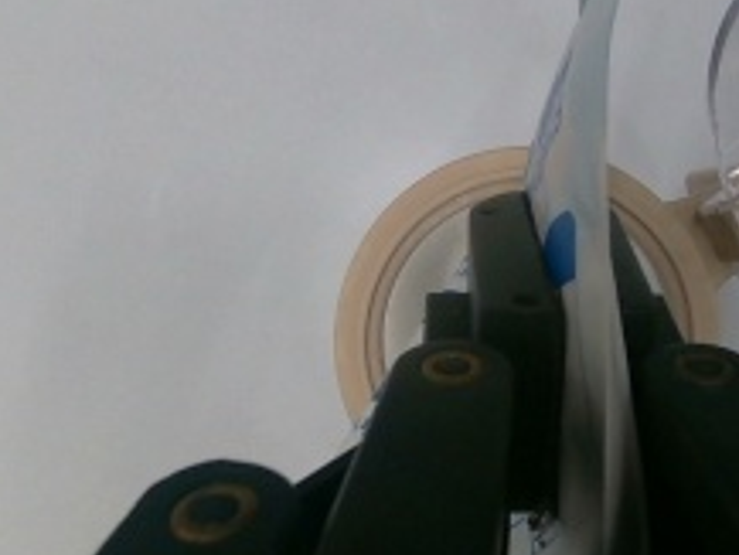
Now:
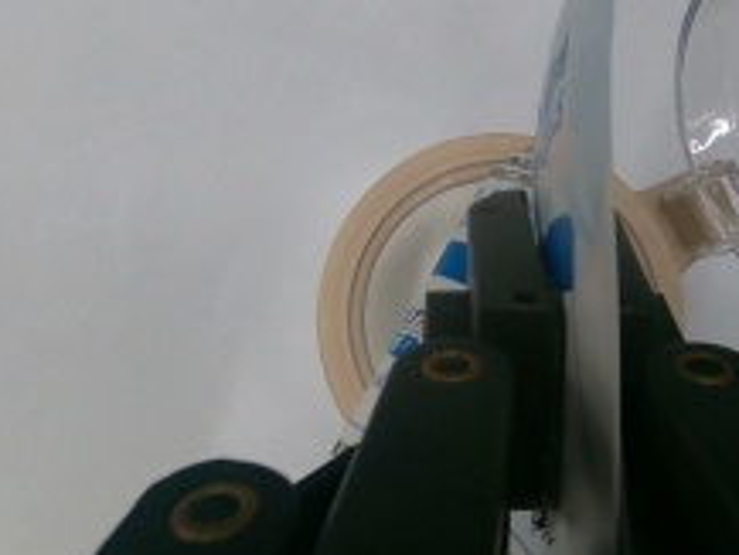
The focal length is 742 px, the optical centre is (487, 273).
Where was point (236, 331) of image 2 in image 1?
[249, 328]
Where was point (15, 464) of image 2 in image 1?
[37, 464]
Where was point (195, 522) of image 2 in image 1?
on the gripper
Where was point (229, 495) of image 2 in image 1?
on the gripper
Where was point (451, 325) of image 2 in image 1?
on the gripper
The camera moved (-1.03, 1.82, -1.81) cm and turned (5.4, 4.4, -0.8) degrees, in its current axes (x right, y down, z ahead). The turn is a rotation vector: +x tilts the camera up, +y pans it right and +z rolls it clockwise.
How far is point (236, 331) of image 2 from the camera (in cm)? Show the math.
Match in image 1: (249, 328)
Lens distortion: small
Without the rotation = (249, 328) rotated by (-5.4, -4.4, 0.8) degrees = (180, 398)
Parallax in y = 398 - 331 = 67 px
Pixels from centre = 398 - 273 = 125 px
Depth = (focal length × move down - pixels from centre × move ahead) / parallax = (742 × 1.82 - 125 × (-1.81)) / 67 = (1350.44 - (-226.25)) / 67 = 1576.69 / 67 = 23.5 cm
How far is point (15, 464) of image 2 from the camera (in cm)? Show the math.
Match in image 1: (37, 464)
Lens distortion: small
Without the rotation = (37, 464) rotated by (-5.4, -4.4, 0.8) degrees = (-64, 546)
Parallax in y = 546 - 464 = 82 px
Pixels from centre = 546 - 273 = 273 px
Depth = (focal length × move down - pixels from centre × move ahead) / parallax = (742 × 1.82 - 273 × (-1.81)) / 82 = (1350.44 - (-494.13)) / 82 = 1844.57 / 82 = 22.5 cm
